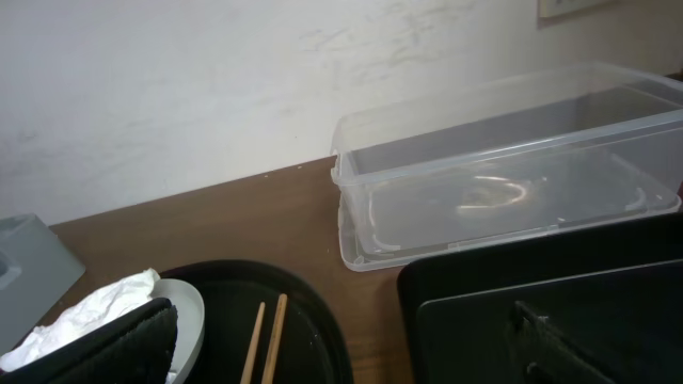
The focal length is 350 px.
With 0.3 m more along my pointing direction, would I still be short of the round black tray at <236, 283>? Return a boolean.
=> False
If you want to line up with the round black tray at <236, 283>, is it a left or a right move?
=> Left, as far as I can tell.
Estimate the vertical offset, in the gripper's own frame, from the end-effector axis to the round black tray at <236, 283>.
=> It's 0.179 m down.
